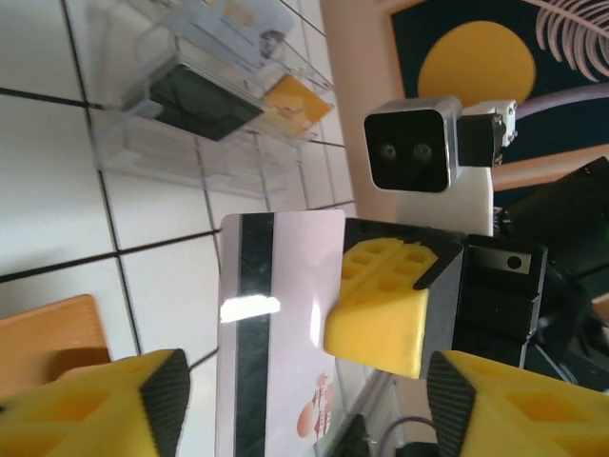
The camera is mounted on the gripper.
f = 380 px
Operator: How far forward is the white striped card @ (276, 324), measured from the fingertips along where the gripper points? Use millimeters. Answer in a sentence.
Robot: For the fingertips to be even with the white striped card @ (276, 324), the arm must advance 21 millimeters.
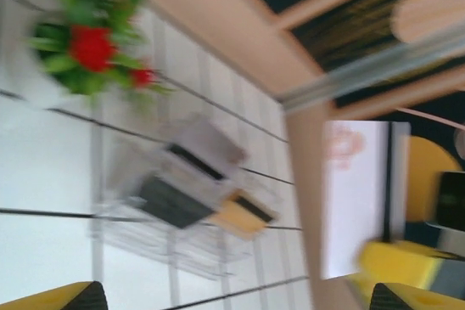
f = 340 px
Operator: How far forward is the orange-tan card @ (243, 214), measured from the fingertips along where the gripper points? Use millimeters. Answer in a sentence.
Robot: For the fingertips to be even with the orange-tan card @ (243, 214), the arm must advance 274 millimeters.
